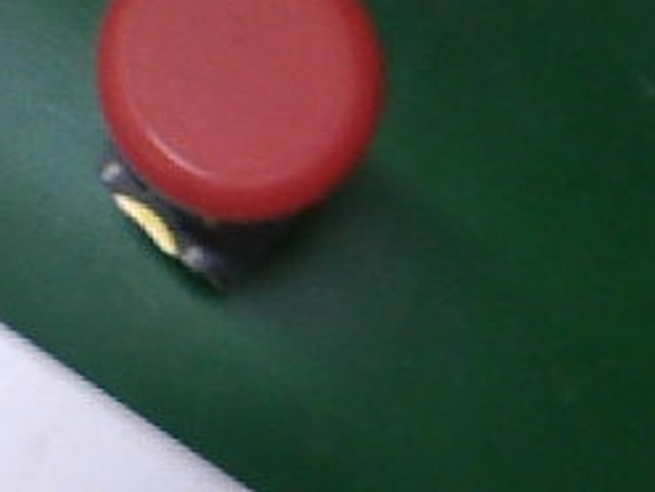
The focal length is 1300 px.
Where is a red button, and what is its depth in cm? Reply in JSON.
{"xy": [239, 48], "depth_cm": 19.7}
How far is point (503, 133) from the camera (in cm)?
25.2
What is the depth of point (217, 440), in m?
0.246
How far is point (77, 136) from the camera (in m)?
0.246
